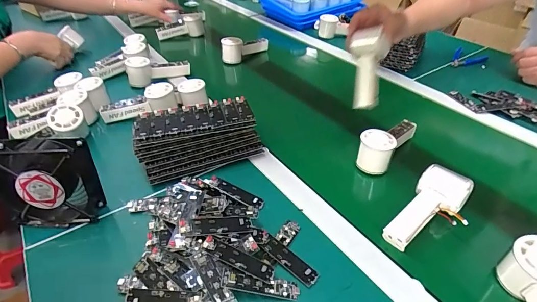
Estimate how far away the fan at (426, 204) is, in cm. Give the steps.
Edges: (457, 173), (401, 251)
Real size ~ 13.6 cm
Apparent size = sqrt((457 - 401)**2 + (251 - 173)**2) = 96 px
Focal length ~ 330 px
Distance from the camera = focal length * real size / apparent size = 330 * 13.6 / 96 = 46.8 cm
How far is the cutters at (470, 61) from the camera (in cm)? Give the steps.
Edges: (451, 60), (488, 57)
Real size ~ 10.1 cm
Apparent size = sqrt((488 - 451)**2 + (60 - 57)**2) = 37 px
Distance from the camera = focal length * real size / apparent size = 330 * 10.1 / 37 = 90.1 cm
